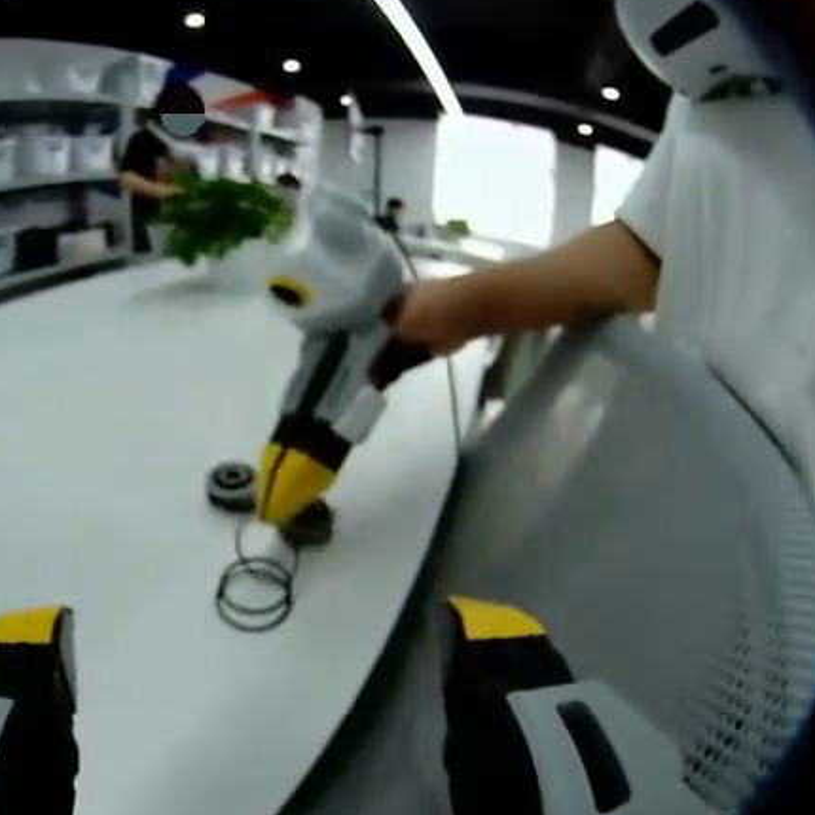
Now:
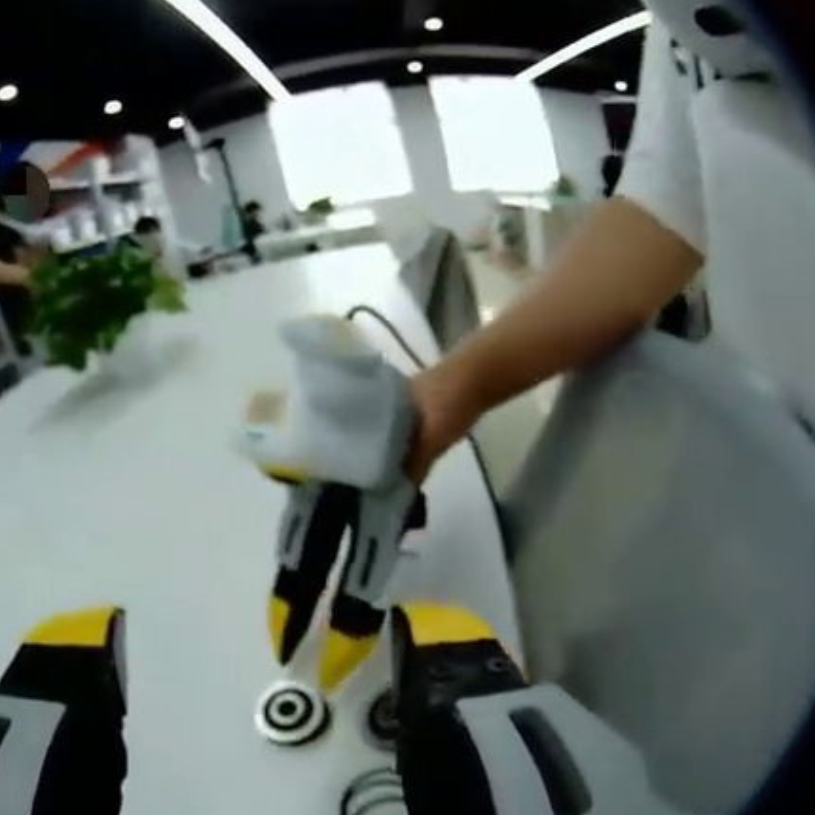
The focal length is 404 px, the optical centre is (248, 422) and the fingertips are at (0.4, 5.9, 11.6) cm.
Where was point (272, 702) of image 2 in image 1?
[222, 469]
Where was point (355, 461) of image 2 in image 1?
[343, 285]
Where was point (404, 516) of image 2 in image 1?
[376, 353]
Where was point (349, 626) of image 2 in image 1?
[311, 447]
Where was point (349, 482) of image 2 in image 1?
[340, 311]
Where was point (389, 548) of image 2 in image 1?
[357, 373]
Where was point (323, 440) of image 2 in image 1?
[321, 260]
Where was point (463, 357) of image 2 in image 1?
[467, 280]
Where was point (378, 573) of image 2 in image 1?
[344, 395]
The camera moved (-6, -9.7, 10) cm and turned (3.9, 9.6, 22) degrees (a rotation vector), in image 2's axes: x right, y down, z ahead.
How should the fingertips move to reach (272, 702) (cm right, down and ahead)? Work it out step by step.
Same point in image 1: (222, 469)
Lens distortion: too large to triangulate
Estimated depth ≈ 19.7 cm
Right of the camera ≈ 1.4 cm
Down from the camera ≈ 16.5 cm
From the fingertips = (right, down, depth) - fingertips = (1.4, 16.5, 19.7) - (0.4, 5.9, 11.6) = (1.0, 10.6, 8.1) cm
Between the fingers? no
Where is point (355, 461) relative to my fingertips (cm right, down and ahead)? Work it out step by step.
Same point in image 1: (343, 285)
Lens distortion: too large to triangulate
Estimated depth ≈ 17.1 cm
Right of the camera = (x - centre x) × depth / focal length = (355 - 248) × 17.1 / 404 = 4.5 cm
Down from the camera = (y - centre y) × depth / focal length = (461 - 422) × 17.1 / 404 = 1.7 cm
From the fingertips = (right, down, depth) - fingertips = (4.5, 1.7, 17.1) - (0.4, 5.9, 11.6) = (4.1, -4.2, 5.5) cm
Between the fingers? no
